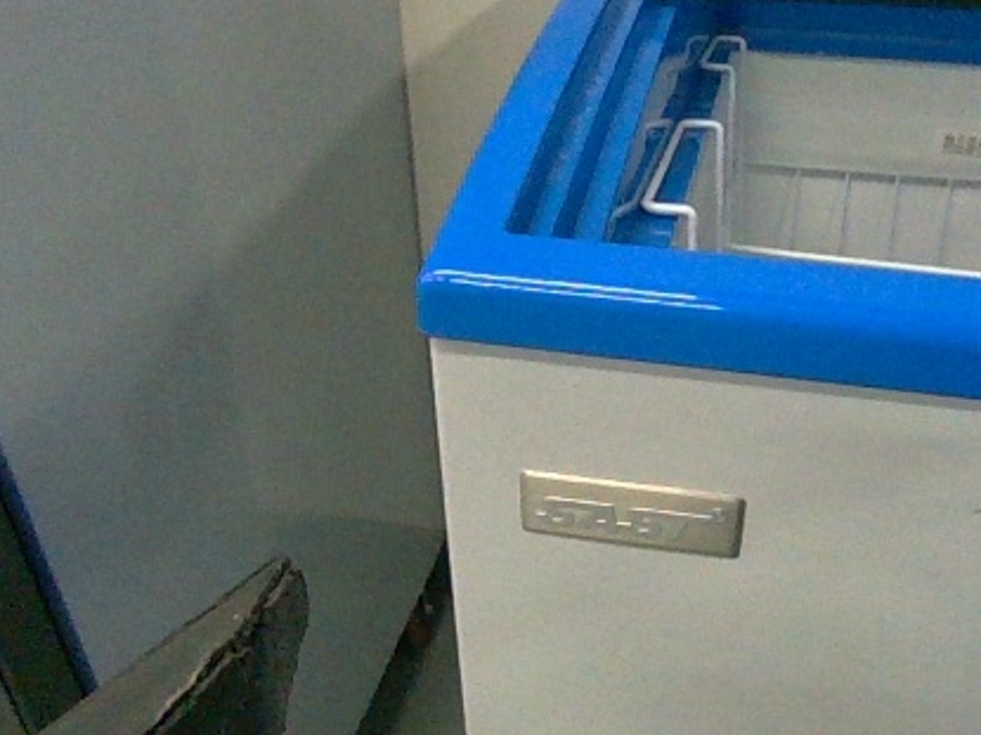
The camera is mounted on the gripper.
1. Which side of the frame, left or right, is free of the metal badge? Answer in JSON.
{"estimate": "left"}
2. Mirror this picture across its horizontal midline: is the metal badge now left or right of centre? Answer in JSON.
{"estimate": "right"}
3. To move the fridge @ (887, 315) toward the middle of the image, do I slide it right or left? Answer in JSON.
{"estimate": "left"}
